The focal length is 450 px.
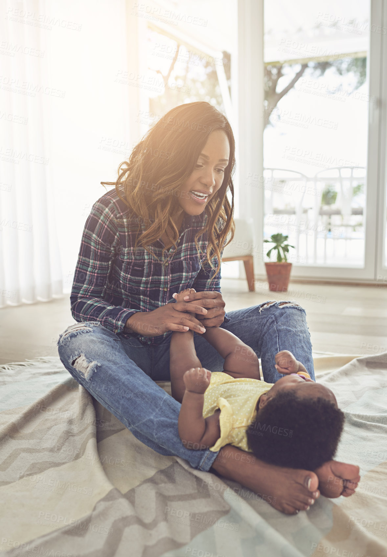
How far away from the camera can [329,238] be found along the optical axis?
3.47 metres

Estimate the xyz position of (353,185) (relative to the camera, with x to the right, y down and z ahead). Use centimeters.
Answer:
(119, -69, 330)

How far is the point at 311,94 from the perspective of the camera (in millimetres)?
3332

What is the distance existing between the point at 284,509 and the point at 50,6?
304cm

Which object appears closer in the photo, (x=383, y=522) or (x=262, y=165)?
(x=383, y=522)

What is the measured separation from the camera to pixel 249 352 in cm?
110

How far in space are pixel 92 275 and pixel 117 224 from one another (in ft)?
0.48

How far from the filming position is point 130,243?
117 centimetres

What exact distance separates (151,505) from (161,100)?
11.8 feet

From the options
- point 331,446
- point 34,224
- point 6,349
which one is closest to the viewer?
point 331,446

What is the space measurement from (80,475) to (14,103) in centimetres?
230

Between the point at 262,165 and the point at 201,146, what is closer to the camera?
the point at 201,146

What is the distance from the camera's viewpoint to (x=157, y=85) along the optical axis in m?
3.71

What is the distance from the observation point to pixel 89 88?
308cm

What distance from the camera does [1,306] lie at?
2613 mm

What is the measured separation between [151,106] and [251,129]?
91cm

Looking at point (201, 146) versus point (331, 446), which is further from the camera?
point (201, 146)

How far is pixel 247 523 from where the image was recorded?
0.75 metres

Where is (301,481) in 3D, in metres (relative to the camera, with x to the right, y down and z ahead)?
(0.18, 0.33, 0.73)

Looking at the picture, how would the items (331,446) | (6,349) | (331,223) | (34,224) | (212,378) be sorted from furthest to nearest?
(331,223) > (34,224) > (6,349) > (212,378) > (331,446)

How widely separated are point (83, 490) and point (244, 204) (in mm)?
2995

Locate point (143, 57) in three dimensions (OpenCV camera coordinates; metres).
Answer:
(-0.39, -1.74, 3.52)

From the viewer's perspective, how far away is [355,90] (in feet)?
10.4
